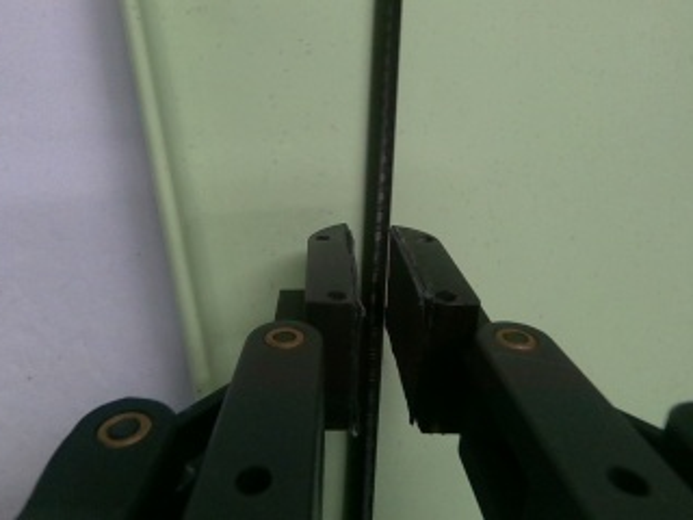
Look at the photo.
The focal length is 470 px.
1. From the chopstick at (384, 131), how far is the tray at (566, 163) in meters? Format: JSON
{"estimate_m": 0.064}
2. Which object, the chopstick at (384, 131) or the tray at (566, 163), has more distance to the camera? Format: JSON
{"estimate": "tray"}
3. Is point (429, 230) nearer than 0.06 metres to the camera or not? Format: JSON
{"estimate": false}
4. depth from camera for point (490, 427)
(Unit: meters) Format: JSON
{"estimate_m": 0.069}
